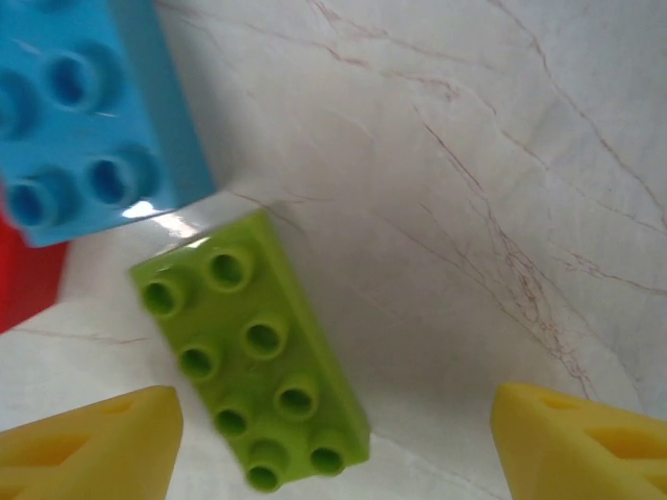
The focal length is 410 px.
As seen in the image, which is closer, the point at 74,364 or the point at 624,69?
the point at 624,69

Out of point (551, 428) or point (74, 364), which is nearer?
point (551, 428)

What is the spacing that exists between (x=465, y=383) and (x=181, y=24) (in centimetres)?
10.0

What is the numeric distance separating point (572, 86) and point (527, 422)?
0.211ft

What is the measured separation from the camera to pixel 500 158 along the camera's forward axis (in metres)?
0.082

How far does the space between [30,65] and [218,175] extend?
0.036 m

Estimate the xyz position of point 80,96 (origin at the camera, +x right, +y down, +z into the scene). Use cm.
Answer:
(-4.2, -2.6, 6.8)

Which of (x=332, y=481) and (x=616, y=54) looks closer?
(x=616, y=54)

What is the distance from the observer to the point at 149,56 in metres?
0.073

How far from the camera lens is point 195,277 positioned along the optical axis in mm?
86

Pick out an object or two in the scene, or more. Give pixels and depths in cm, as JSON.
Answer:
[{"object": "longer lime brick", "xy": [249, 349], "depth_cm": 8.6}]

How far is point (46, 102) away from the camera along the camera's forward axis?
69 millimetres

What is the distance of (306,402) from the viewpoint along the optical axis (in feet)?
0.297

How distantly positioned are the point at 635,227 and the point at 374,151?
56 mm

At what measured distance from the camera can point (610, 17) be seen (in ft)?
0.240

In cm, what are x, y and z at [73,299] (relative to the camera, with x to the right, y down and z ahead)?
(-6.4, 1.2, 10.2)

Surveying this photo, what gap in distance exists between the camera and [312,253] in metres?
0.092

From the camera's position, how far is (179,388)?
0.350 feet
